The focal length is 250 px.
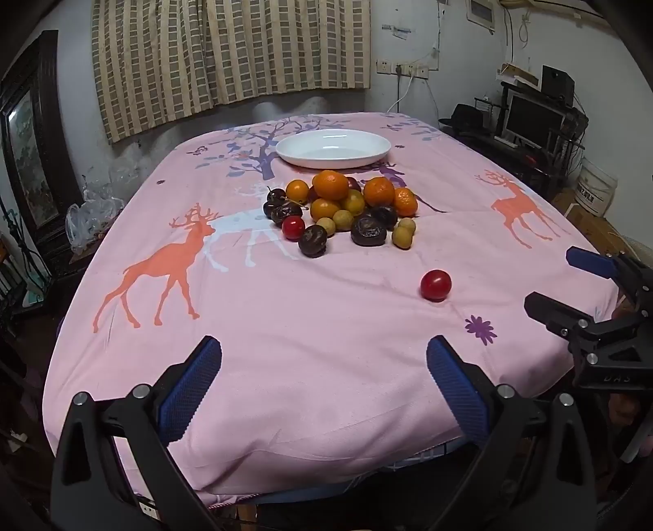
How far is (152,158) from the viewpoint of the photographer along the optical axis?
1.061m

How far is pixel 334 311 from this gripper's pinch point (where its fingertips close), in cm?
10.3

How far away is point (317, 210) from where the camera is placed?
12.62 inches

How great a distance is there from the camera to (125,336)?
0.692 feet

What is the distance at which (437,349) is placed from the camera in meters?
0.097

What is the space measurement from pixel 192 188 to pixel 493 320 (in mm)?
543

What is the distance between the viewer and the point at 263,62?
88.7 centimetres

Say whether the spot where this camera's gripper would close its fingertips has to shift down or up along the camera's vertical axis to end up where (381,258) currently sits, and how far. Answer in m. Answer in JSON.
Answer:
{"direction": "up", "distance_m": 0.047}

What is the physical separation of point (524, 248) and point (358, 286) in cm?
26.5

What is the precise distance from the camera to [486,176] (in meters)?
0.441

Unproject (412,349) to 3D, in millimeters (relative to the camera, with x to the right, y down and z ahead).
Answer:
(72, 66, 189)

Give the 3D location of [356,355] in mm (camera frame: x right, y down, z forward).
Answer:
(26, 70, 192)

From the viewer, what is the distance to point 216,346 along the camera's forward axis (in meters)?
0.101

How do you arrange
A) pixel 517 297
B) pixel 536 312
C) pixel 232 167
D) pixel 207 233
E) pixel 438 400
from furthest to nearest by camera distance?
pixel 232 167 > pixel 207 233 > pixel 517 297 > pixel 438 400 > pixel 536 312

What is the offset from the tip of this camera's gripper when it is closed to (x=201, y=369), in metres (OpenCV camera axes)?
(-0.048, 0.005, -0.045)

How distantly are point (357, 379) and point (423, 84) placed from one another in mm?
1605

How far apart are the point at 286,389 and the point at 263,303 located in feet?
0.315

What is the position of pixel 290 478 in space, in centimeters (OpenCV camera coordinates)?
(-2.4, 14.9, 13.2)

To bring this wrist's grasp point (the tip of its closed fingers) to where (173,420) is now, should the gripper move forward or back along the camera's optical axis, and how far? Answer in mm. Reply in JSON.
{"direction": "back", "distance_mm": 71}

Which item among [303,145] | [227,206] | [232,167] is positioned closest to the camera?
[227,206]

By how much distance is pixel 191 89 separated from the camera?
2.576 ft

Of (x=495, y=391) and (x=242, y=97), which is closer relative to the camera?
(x=495, y=391)

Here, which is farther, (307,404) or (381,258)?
(381,258)

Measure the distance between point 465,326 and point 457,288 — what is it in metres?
0.057

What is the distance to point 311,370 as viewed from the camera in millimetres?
185

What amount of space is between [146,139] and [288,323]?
142.0cm

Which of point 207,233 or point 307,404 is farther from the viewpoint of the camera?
point 207,233
